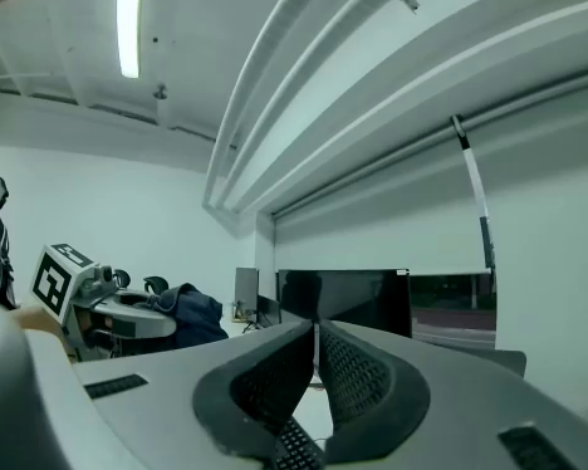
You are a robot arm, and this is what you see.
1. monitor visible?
Yep.
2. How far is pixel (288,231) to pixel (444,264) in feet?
4.5 feet.
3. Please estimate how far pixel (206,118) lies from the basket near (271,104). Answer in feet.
I don't see the basket anywhere in the frame.
